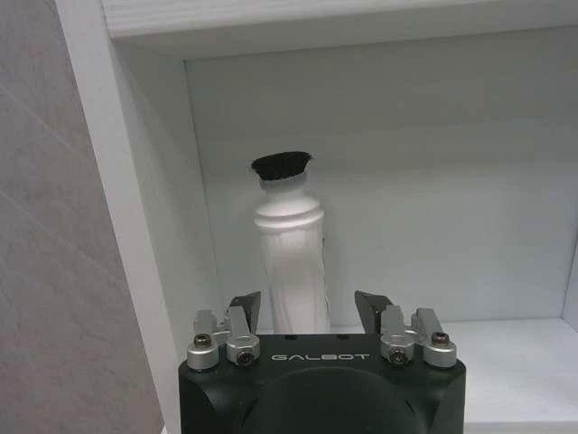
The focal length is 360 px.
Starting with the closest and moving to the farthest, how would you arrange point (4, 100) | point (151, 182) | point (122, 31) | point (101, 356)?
point (122, 31) → point (151, 182) → point (4, 100) → point (101, 356)

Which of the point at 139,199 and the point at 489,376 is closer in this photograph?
the point at 139,199

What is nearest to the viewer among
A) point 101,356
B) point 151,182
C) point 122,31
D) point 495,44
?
point 122,31

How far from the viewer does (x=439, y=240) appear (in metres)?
0.26

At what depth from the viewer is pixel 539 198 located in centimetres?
24.8

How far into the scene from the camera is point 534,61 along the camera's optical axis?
217 mm

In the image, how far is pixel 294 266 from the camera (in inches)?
7.71

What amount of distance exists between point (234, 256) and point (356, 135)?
0.12 m

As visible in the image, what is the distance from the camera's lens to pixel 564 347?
24.6 centimetres

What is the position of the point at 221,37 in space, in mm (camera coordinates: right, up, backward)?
(-32, 85, -163)

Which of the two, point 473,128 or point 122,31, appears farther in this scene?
point 473,128

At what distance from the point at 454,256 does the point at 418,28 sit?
16.2 centimetres

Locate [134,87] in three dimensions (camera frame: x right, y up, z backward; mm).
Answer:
(-70, 60, -158)

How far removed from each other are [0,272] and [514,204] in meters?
0.41

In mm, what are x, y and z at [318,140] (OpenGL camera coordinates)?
(19, 55, -238)

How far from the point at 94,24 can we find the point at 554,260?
318 millimetres

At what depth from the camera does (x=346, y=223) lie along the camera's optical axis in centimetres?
25.9

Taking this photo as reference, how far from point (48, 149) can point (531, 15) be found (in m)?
0.31

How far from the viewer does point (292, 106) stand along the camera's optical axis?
9.09 inches

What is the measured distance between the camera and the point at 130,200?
15.9cm

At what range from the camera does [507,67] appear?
8.61 inches

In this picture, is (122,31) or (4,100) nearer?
(122,31)

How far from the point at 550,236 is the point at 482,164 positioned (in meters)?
0.08
